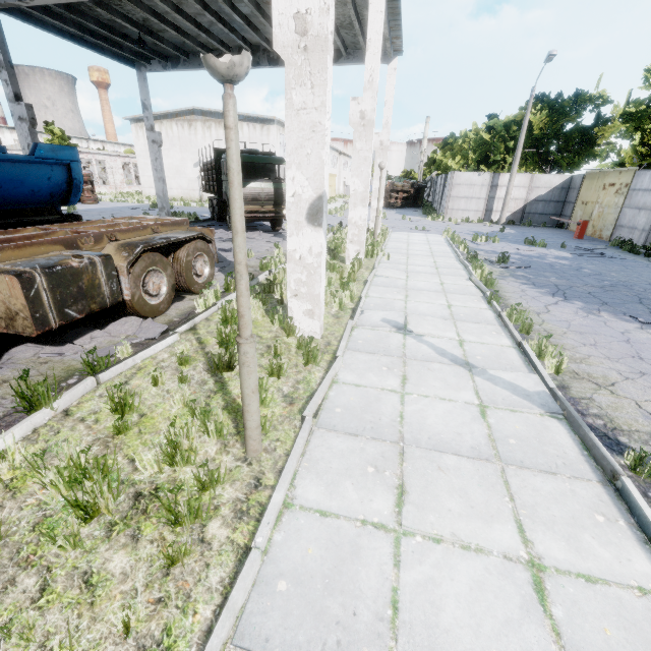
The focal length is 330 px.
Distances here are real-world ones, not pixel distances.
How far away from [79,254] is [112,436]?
2746 millimetres

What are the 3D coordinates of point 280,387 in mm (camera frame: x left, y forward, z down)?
(623, 4480, 847)

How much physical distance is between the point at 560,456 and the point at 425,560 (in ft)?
6.82

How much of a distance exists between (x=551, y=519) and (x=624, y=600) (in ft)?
2.00

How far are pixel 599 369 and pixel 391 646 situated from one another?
529 cm

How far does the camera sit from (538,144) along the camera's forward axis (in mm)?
24359

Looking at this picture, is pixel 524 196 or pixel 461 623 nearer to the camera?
pixel 461 623

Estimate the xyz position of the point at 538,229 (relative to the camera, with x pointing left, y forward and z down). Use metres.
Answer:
(-15.51, 23.69, -7.00)

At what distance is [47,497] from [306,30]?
232 inches

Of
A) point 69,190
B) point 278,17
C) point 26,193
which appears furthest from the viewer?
point 69,190

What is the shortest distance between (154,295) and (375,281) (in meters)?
5.79

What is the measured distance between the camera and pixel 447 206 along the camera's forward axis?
27016mm

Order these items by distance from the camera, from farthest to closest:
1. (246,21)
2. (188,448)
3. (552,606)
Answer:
1. (246,21)
2. (188,448)
3. (552,606)

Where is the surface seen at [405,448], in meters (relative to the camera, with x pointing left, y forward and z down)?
(-0.85, 3.48, 1.31)

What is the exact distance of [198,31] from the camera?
13500 mm

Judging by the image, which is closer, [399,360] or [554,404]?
[554,404]

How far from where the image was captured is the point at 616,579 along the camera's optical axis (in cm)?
240

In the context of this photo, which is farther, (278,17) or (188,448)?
(278,17)

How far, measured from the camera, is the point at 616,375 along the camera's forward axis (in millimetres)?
5070

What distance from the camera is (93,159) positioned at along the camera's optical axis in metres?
41.5

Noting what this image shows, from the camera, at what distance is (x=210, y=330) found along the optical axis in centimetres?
608

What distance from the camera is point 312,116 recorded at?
4543mm

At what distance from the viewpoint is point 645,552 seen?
8.47 feet
